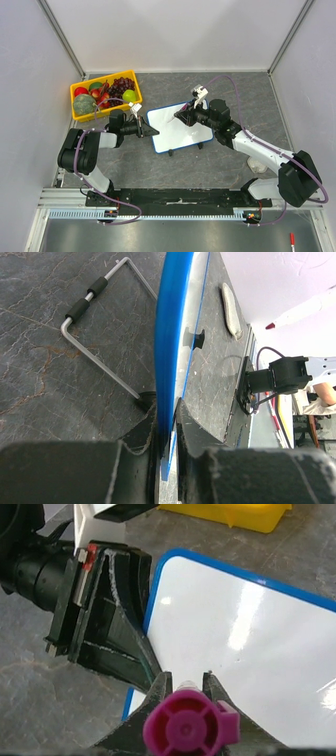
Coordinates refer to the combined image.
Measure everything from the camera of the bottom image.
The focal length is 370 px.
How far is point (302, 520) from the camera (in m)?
0.442
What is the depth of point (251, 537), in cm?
45.7
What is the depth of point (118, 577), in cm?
28.2
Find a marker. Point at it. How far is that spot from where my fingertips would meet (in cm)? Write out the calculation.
Where the fingertips would meet: pixel (188, 684), depth ≈ 14.9 cm
Marker: pixel (181, 731), depth ≈ 7.9 cm
Forward = object depth − fingertip depth = 7.9 − 14.9 = -7.0 cm
Right of the fingertips ≈ 0.0 cm
Down from the fingertips ≈ 0.2 cm
Distance = √(forward² + right² + down²) = √((-7.0)² + 0.0² + 0.2²) = 7.0 cm
